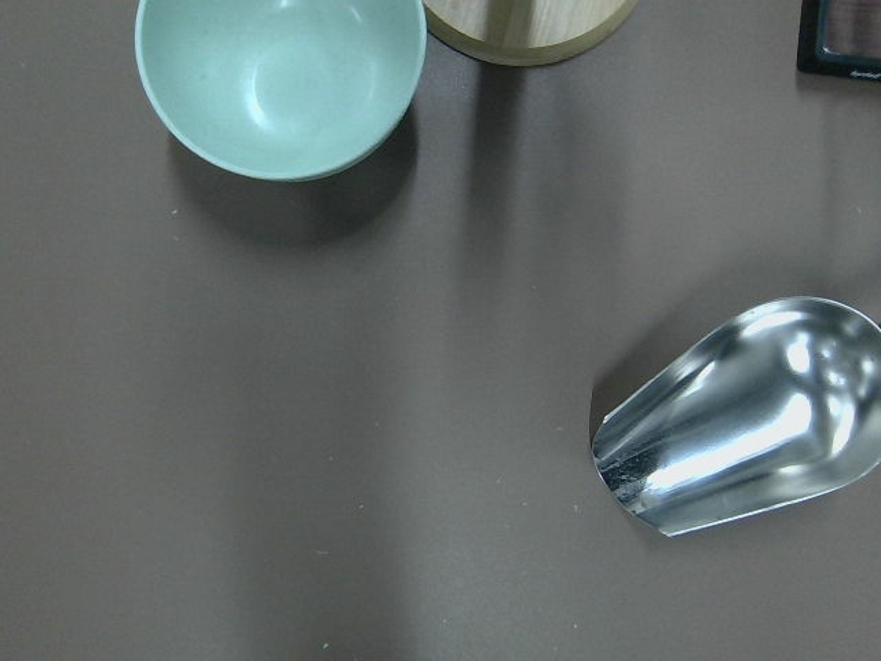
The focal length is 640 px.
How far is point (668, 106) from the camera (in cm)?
35.0
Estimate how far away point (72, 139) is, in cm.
34.8
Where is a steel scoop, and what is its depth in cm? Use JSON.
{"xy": [760, 420], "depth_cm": 32.3}
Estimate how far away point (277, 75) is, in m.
0.346
